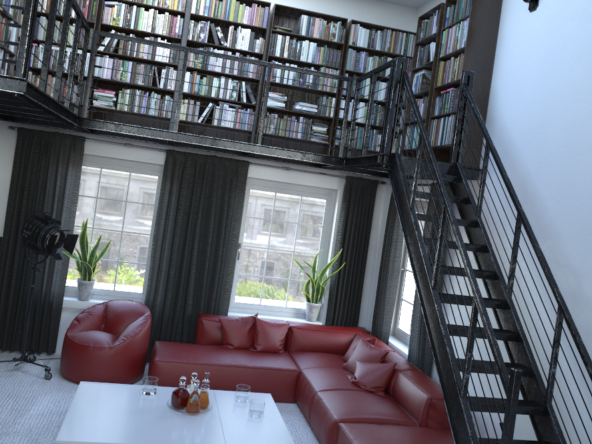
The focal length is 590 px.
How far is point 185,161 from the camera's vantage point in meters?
6.56

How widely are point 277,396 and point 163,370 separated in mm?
1163

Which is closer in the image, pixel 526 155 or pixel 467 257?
pixel 467 257

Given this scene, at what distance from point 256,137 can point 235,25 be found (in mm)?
1275

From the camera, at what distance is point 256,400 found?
16.3 feet

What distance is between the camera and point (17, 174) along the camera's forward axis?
622 cm

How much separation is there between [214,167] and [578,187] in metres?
3.89

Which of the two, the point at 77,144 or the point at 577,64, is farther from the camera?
the point at 77,144

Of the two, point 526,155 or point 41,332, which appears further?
point 41,332

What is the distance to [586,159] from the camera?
3.91 meters

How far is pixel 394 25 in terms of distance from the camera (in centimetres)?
707

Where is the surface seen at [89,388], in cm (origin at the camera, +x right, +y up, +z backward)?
(-172, -139, -499)

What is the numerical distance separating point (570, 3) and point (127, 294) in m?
5.23

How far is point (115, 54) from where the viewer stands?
6148mm

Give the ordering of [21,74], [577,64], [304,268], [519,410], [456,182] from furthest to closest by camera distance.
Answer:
[304,268] → [456,182] → [577,64] → [519,410] → [21,74]

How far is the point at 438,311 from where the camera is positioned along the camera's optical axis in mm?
3866

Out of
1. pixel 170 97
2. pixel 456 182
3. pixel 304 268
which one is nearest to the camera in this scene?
pixel 456 182

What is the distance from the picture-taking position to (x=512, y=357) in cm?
400

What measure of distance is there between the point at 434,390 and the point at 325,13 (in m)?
4.36

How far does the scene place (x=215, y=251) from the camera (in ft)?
22.0

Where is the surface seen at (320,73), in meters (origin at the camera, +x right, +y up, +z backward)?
(0.25, 1.51, -5.97)

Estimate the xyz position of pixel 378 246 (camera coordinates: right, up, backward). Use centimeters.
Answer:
(101, -29, -723)

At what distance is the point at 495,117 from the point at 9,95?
3.82 metres
